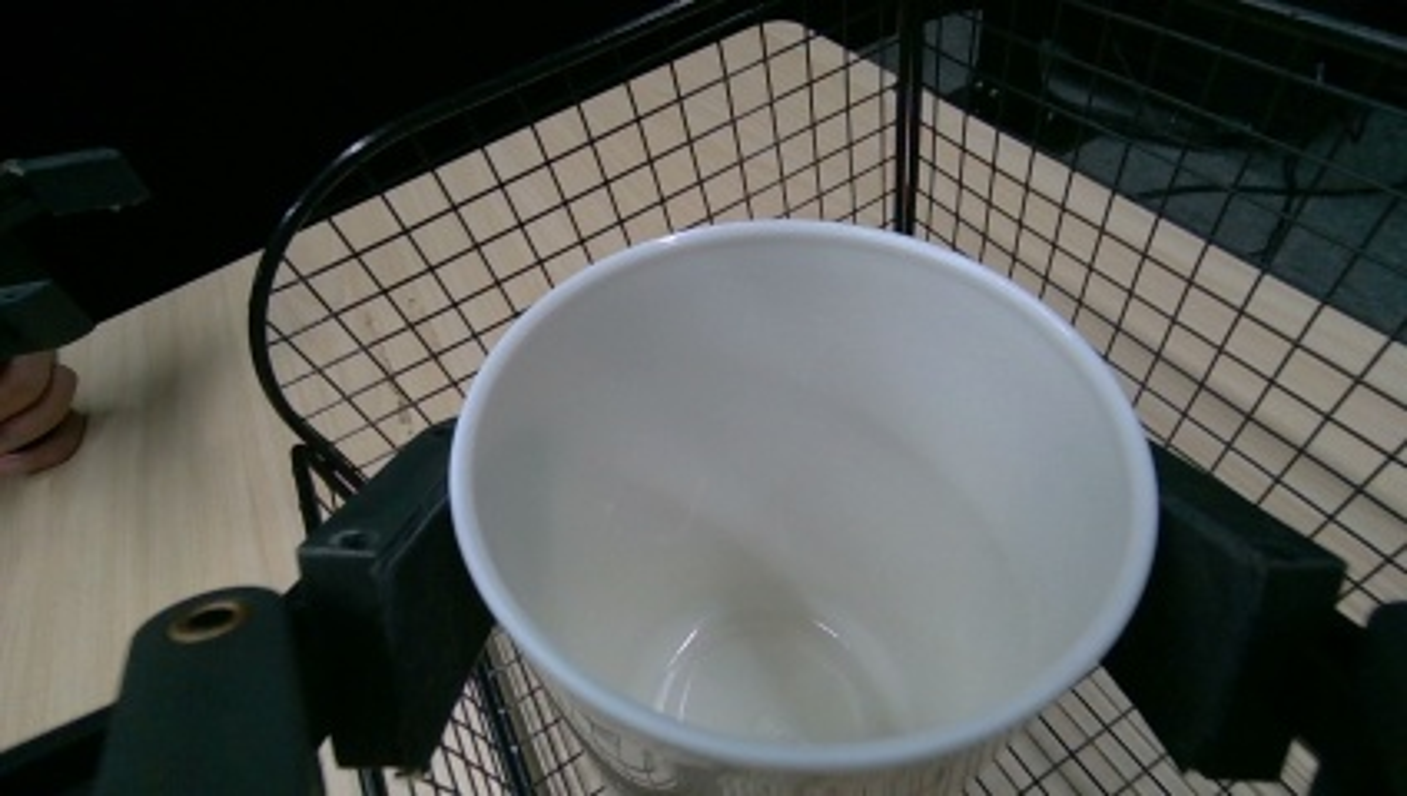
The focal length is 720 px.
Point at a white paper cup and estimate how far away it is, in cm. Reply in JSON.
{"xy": [798, 548], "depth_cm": 12.1}
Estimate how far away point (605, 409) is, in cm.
9.1
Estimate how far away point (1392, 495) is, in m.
0.228
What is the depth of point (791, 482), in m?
0.112
